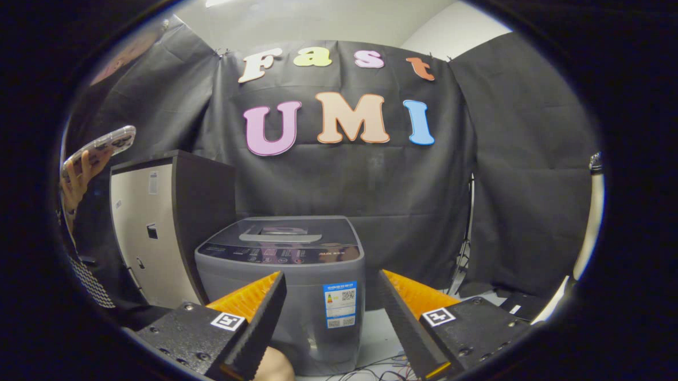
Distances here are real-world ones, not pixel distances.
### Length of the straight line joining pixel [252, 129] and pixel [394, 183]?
67.8 cm.

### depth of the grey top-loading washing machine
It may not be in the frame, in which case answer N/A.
24.6 cm.

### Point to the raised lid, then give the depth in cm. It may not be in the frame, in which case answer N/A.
N/A

